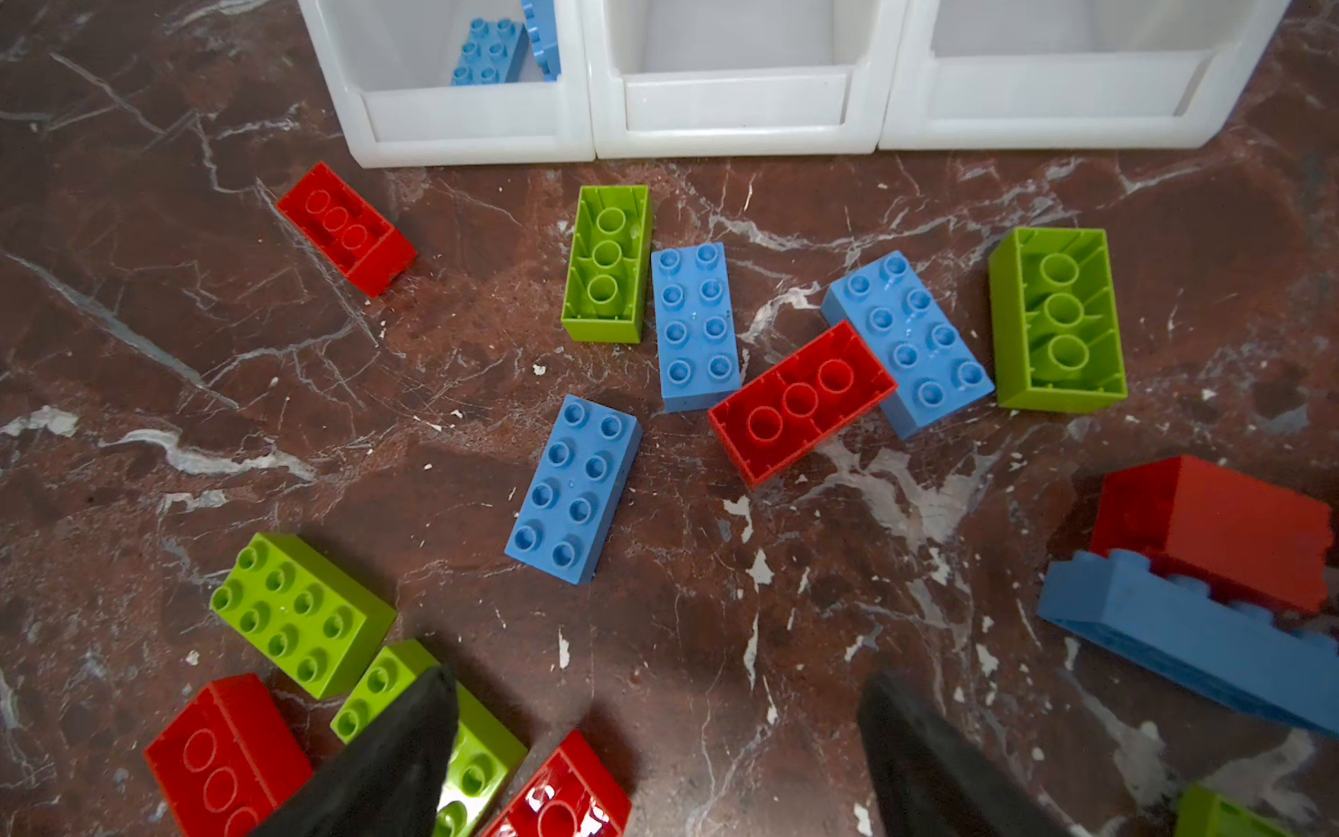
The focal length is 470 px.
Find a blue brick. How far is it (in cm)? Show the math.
Location: (881, 298)
Edge pixels: (859, 270), (948, 413)
Span in the image = √((948 - 859)² + (413 - 270)²) = 168 px
True span ≈ 6.1 cm
Distance from the camera = focal length × true span / span in the image = 470 × 6.1 / 168 = 17.1 cm
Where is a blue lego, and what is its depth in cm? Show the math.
Location: (690, 280)
Edge pixels: (657, 332), (733, 322)
Span in the image = √((733 - 657)² + (332 - 322)²) = 77 px
True span ≈ 3.1 cm
Distance from the camera = focal length × true span / span in the image = 470 × 3.1 / 77 = 18.9 cm
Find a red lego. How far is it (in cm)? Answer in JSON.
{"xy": [1155, 498], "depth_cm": 15.3}
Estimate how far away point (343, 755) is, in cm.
7.0
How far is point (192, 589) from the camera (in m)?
0.21
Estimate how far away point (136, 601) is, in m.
0.22
